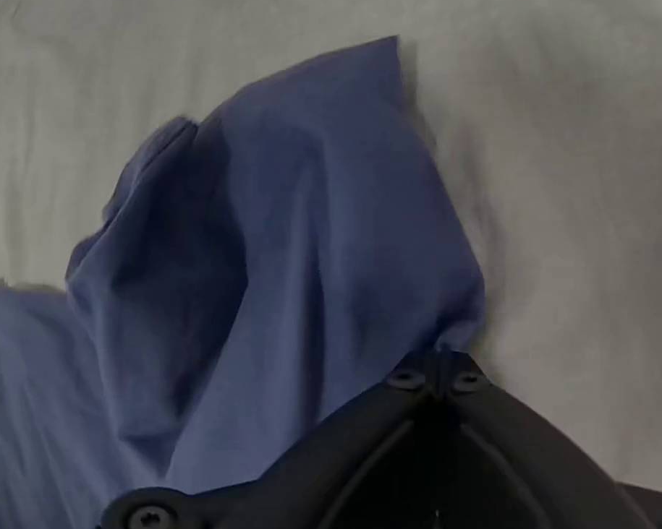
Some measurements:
<question>How far is the point at column 371, row 324 from me, looking through this camera?
A: 12.5 cm
B: 25.0 cm
C: 99.0 cm
D: 49.7 cm</question>
<answer>A: 12.5 cm</answer>
<question>At what distance from the camera does the point at column 383, row 327 appear?
A: 23.6 cm
B: 6.5 cm
C: 45.0 cm
D: 12.4 cm</question>
<answer>D: 12.4 cm</answer>
<question>Find how much deeper the point at column 365, row 25 is than the point at column 514, row 231 in this image.
A: 1.9 cm
B: 3.9 cm</question>
<answer>B: 3.9 cm</answer>
<question>In this picture, how far from the camera is the point at column 608, row 278?
A: 1.1 cm
B: 2.3 cm
C: 4.7 cm
D: 10.0 cm</question>
<answer>D: 10.0 cm</answer>
<question>Less than 5.7 cm from the camera: is that where the point at column 497, row 79 is?
A: Yes
B: No</question>
<answer>B: No</answer>
<question>Camera-to-point at column 563, row 326 range?
A: 36.1 cm
B: 19.3 cm
C: 10.3 cm</question>
<answer>C: 10.3 cm</answer>
<question>Tell me how far it is between the point at column 514, row 231 and the point at column 563, row 326.
A: 14.6 cm
B: 8.8 cm
C: 3.2 cm
D: 5.3 cm</question>
<answer>C: 3.2 cm</answer>
